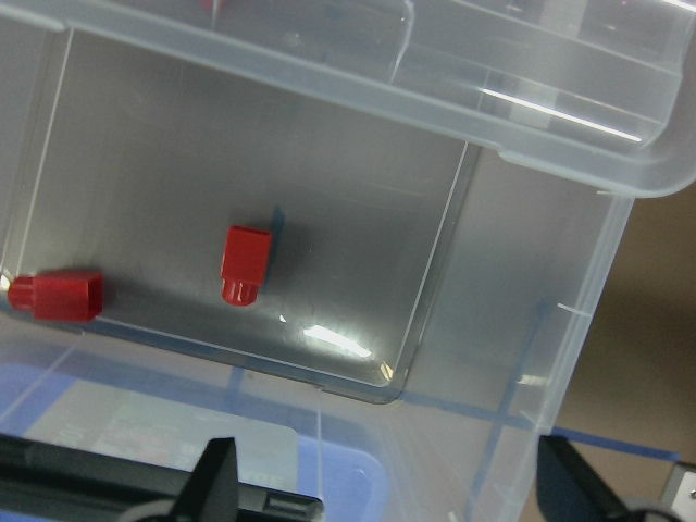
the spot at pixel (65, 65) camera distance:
362 millimeters
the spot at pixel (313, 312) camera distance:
413 millimeters
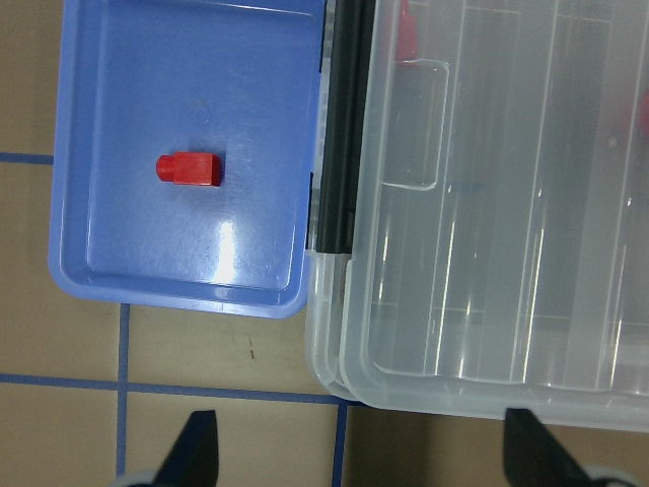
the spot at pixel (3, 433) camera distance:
516 millimeters
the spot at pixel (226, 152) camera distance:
489 millimeters
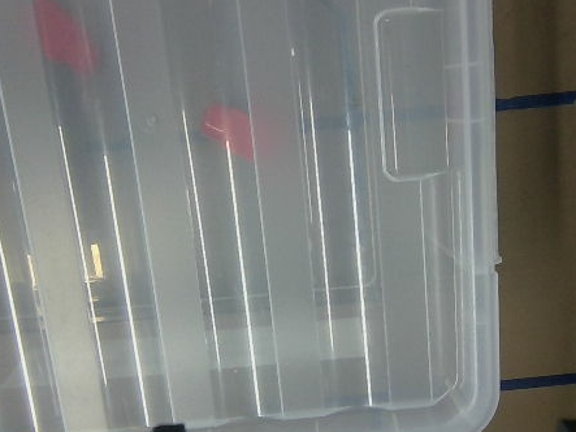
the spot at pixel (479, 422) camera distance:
326 millimeters
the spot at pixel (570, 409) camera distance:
513 millimeters
